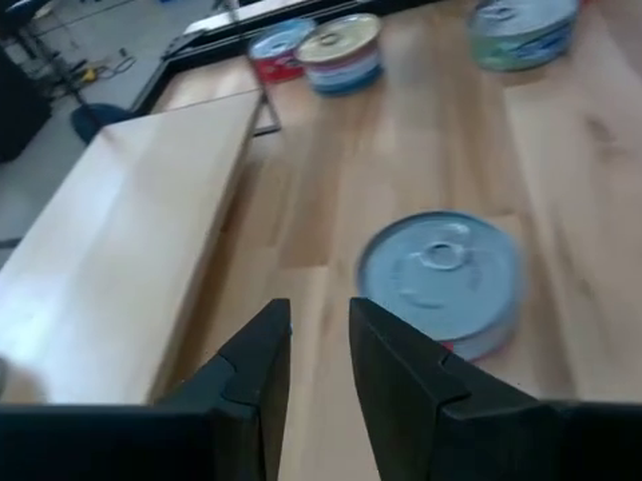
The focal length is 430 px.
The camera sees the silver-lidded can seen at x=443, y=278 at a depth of 9.4 inches.
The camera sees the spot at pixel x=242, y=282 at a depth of 12.4 inches.
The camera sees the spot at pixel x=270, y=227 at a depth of 13.6 inches.
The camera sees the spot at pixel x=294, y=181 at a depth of 14.8 inches.
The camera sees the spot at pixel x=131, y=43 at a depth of 141.0 inches.
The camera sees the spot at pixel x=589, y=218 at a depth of 10.7 inches.
